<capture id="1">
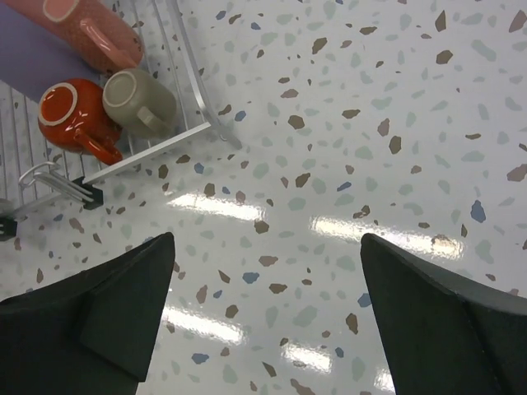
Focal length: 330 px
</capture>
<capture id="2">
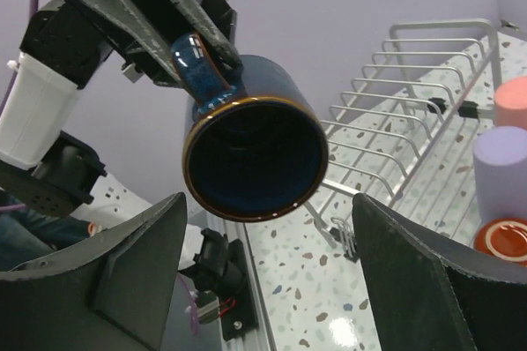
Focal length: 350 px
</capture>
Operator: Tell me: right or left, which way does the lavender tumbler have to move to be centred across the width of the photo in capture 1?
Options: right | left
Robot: right
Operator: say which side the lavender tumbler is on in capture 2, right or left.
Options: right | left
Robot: right
